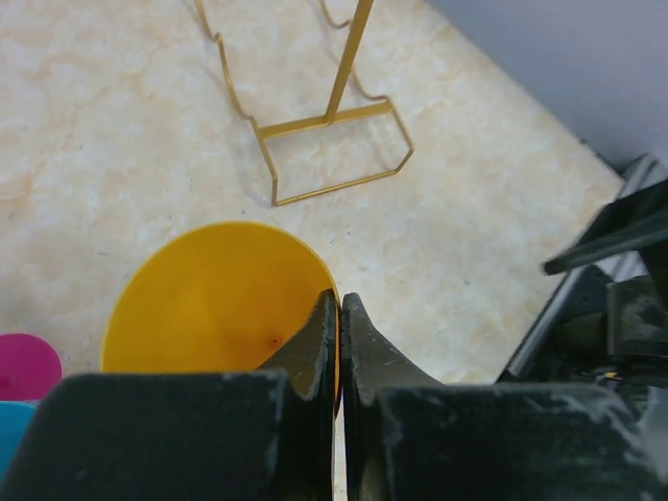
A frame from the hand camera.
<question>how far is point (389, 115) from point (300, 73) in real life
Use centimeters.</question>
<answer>about 11.6 centimeters</answer>
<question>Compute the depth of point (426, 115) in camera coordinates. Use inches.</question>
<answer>about 19.7 inches</answer>
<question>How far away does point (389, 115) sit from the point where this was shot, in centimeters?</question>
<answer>about 48.9 centimeters</answer>
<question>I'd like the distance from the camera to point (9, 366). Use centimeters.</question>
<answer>about 32.1 centimeters</answer>
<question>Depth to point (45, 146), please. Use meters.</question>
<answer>about 0.382 meters</answer>
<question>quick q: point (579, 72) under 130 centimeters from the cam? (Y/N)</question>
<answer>Y</answer>
